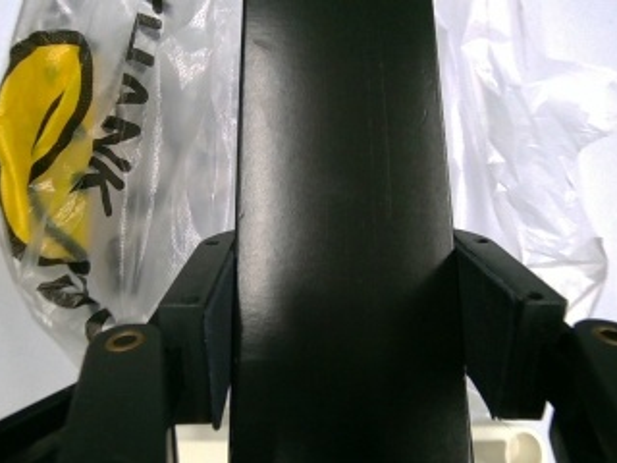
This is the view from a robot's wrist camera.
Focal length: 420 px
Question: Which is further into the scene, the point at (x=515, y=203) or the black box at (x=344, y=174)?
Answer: The point at (x=515, y=203).

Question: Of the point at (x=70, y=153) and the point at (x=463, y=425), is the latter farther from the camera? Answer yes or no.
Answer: No.

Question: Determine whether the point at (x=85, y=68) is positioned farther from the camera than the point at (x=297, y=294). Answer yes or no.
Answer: Yes.

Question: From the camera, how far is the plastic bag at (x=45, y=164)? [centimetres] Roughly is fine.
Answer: 17 cm.

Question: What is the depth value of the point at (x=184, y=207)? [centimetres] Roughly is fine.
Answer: 21 cm.

